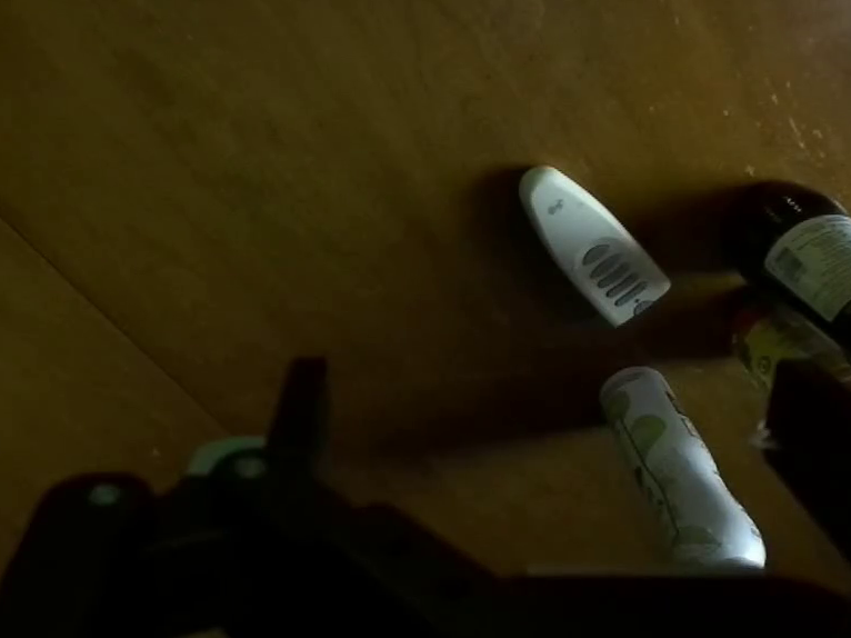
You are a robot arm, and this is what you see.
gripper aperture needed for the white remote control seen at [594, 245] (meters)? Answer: roughly 0.048 meters
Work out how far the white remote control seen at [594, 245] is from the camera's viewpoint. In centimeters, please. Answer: roughly 53.5 centimeters
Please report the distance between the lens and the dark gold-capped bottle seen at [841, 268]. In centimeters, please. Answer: roughly 45.5 centimeters
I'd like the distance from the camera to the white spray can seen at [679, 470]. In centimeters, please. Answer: roughly 52.5 centimeters
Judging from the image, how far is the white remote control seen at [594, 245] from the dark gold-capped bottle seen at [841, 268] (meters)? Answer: roughly 0.144 meters
